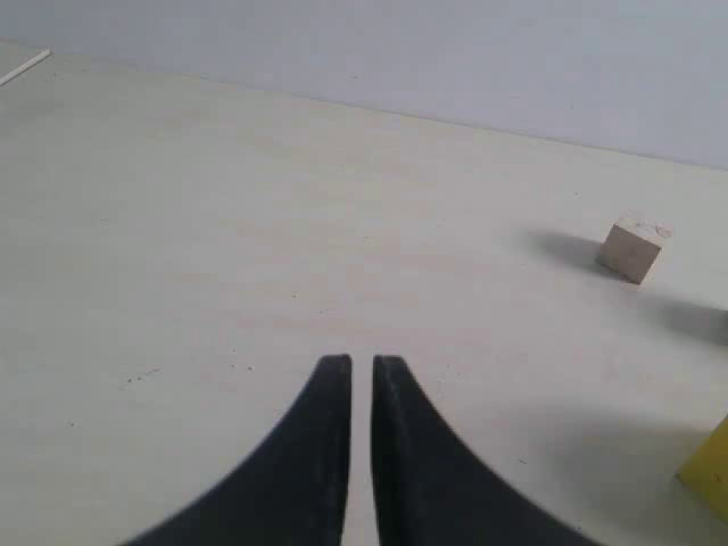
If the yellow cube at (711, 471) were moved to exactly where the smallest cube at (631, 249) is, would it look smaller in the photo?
yes

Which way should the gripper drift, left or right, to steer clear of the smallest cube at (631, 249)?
left

